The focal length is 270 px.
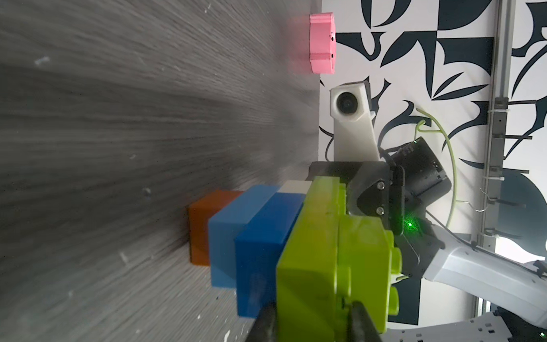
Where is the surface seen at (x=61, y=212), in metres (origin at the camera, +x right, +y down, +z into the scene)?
(-0.060, 0.011, 0.087)

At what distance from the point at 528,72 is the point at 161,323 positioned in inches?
33.24

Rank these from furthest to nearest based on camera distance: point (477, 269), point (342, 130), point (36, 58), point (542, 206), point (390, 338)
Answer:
point (542, 206) > point (390, 338) > point (477, 269) > point (342, 130) > point (36, 58)

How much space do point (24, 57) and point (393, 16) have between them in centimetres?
76.1

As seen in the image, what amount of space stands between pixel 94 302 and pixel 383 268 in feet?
0.322

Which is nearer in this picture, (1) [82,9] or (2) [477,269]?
(1) [82,9]

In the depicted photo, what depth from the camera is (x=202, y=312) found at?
0.167m

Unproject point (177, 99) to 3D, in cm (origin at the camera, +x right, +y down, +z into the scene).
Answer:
(-4.4, -3.2, 13.3)

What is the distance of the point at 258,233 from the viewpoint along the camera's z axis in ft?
0.376

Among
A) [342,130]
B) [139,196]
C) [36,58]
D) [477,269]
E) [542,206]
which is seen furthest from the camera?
[542,206]

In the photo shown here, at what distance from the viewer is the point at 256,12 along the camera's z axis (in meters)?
0.227

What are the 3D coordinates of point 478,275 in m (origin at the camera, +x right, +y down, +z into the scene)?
(0.254, 0.121, 0.302)

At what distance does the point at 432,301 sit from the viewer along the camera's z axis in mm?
676

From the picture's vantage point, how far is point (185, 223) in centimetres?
14.4

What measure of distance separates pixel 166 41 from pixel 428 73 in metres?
0.699

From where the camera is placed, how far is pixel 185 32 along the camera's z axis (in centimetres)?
13.6

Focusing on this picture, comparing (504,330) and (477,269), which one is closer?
(477,269)

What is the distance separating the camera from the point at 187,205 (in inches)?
5.76

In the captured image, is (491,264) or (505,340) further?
(505,340)

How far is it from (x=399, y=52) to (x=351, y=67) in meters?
0.124

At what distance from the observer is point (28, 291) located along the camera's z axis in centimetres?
8.0

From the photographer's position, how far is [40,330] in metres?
0.083
